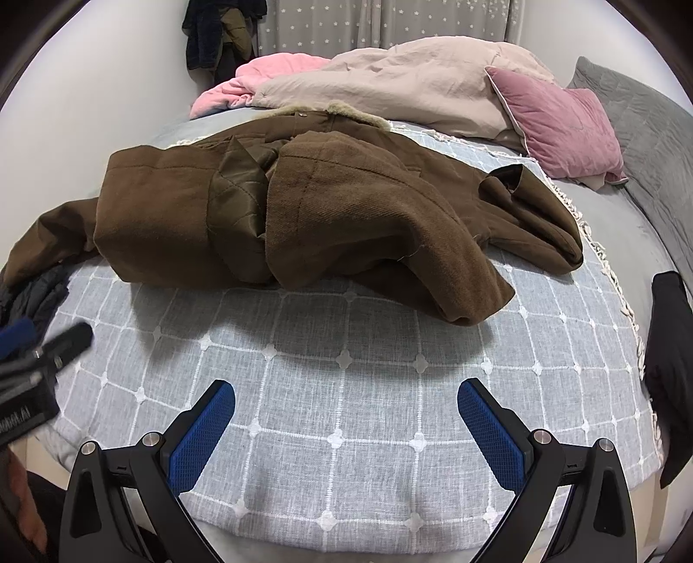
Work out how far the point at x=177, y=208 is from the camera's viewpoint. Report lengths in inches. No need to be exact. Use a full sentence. The point at x=177, y=208 lies at roughly 7 in from the camera.
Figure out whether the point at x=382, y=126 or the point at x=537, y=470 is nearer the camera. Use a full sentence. Of the point at x=537, y=470 and the point at x=382, y=126, the lower depth value goes to the point at x=537, y=470.
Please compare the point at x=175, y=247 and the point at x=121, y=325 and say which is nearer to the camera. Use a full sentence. Between the point at x=121, y=325 and the point at x=175, y=247, the nearer to the camera turns out to be the point at x=175, y=247.
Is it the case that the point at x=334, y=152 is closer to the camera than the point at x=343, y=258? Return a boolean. True
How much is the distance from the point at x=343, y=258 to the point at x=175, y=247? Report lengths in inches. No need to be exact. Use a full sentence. From the point at x=343, y=258 to the point at x=175, y=247 it is 5 in.
